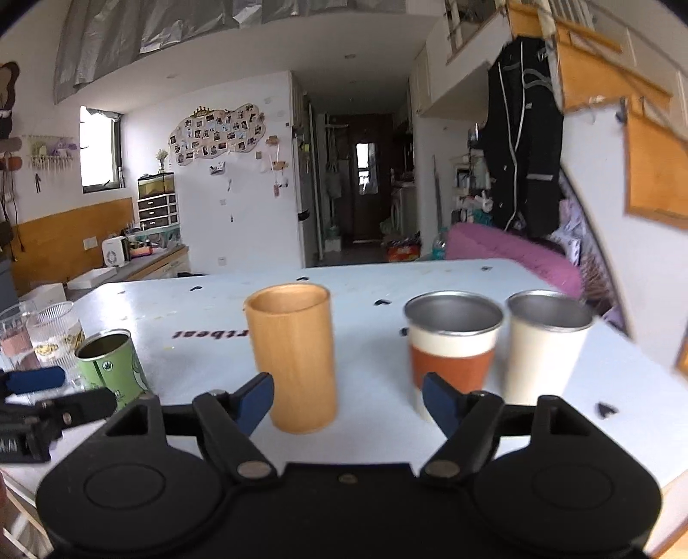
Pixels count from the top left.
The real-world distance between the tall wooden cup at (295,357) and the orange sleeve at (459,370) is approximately 0.122 meters.
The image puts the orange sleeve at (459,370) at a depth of 0.225 meters.
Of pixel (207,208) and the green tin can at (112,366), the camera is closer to the green tin can at (112,366).
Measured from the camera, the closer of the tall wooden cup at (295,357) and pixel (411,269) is the tall wooden cup at (295,357).
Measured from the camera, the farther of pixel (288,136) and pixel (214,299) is pixel (288,136).
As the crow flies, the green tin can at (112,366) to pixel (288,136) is 2.464 meters.
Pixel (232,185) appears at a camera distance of 2.410 meters.
